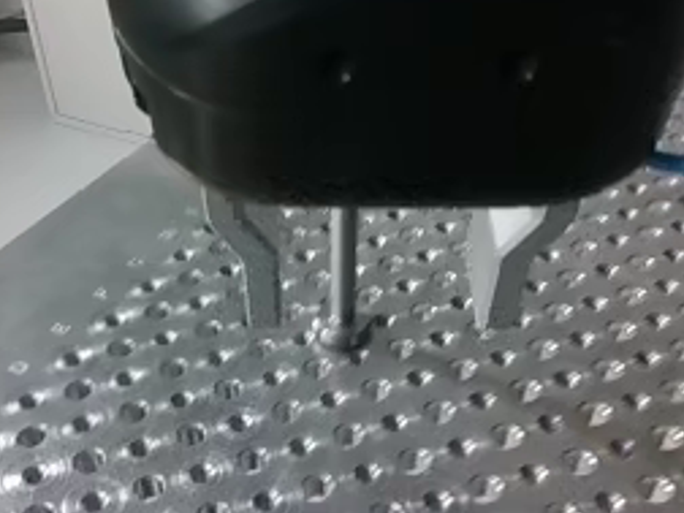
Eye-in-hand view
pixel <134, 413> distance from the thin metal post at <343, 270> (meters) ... 0.08
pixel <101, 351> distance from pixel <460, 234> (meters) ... 0.14
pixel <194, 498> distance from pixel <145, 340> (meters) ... 0.07
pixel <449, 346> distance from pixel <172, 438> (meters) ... 0.09
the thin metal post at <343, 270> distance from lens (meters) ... 0.25
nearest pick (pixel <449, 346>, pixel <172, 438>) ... pixel <172, 438>
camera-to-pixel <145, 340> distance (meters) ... 0.27
